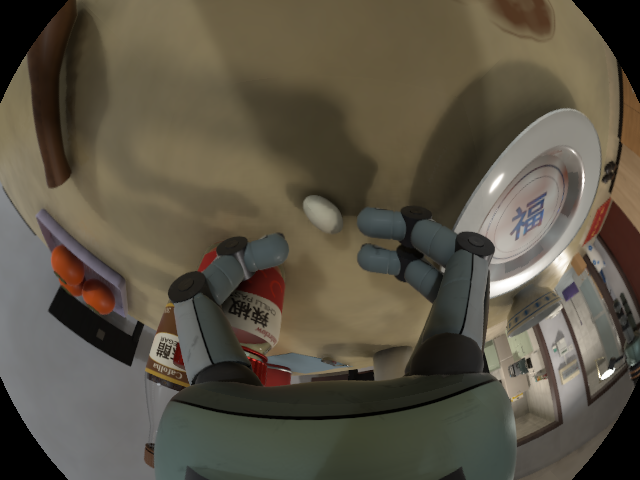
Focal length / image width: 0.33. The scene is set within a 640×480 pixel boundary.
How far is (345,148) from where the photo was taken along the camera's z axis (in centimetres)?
9.7

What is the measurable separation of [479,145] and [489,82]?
0.04m

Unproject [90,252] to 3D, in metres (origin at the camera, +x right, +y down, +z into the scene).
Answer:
(-0.313, 0.017, 0.161)

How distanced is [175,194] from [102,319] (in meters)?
0.92

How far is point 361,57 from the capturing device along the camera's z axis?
65 millimetres

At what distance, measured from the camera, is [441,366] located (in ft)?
0.11

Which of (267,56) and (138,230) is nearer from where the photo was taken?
(267,56)

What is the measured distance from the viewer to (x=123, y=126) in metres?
0.07

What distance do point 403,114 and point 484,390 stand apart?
0.11 m

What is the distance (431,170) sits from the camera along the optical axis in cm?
10.3

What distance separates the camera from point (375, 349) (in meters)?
0.34

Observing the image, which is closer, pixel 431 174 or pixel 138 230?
pixel 431 174

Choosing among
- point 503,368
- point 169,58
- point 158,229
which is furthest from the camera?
point 503,368

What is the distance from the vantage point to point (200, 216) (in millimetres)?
128

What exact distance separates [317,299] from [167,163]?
0.17 m

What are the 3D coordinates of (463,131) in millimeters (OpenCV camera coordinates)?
(77, -58, 84)

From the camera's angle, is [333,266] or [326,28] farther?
[333,266]

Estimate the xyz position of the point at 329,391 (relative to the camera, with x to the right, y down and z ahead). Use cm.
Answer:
(0.2, 2.7, 3.1)

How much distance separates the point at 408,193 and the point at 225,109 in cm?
11.0

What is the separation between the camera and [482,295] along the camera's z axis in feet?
0.16

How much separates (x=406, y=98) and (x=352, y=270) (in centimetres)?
12.8

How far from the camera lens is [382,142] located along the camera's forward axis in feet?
0.31

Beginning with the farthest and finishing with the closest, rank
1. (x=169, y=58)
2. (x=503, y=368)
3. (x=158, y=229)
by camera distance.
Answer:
(x=503, y=368) → (x=158, y=229) → (x=169, y=58)
